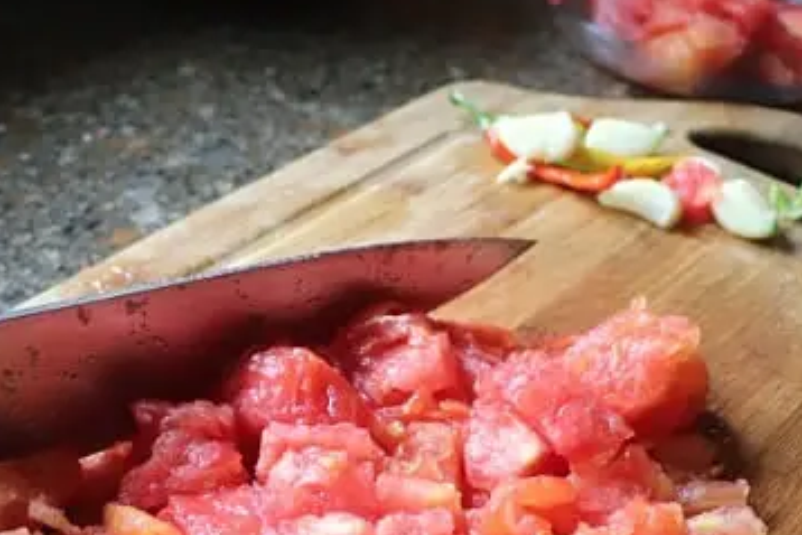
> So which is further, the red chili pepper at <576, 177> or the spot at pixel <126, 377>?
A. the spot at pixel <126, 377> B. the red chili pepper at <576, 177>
B
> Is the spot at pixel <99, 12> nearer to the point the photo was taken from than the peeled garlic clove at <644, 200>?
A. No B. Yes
A
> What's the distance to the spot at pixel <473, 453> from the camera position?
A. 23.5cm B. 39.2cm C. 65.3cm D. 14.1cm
C
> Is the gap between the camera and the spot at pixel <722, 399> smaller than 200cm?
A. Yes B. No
A
